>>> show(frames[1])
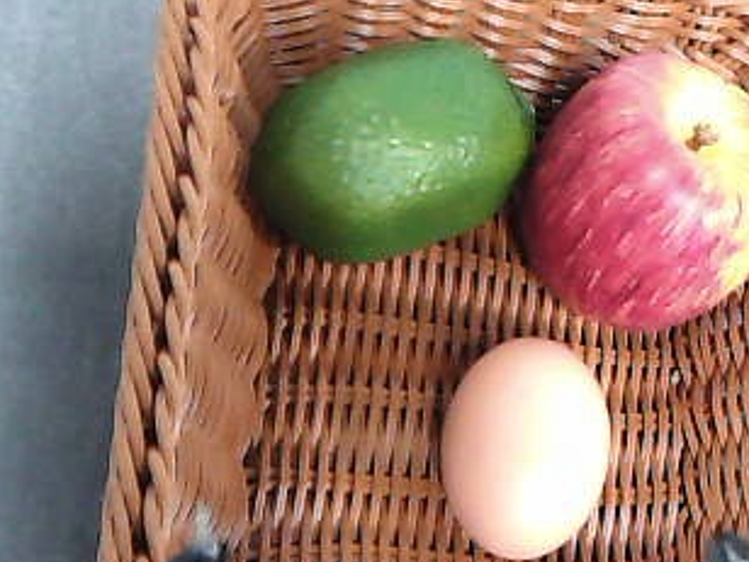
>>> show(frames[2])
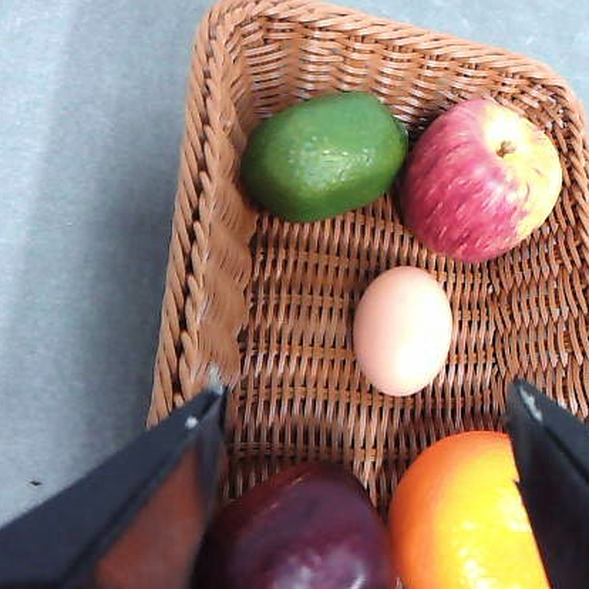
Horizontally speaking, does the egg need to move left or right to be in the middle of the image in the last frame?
Left.
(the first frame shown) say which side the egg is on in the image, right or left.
Right.
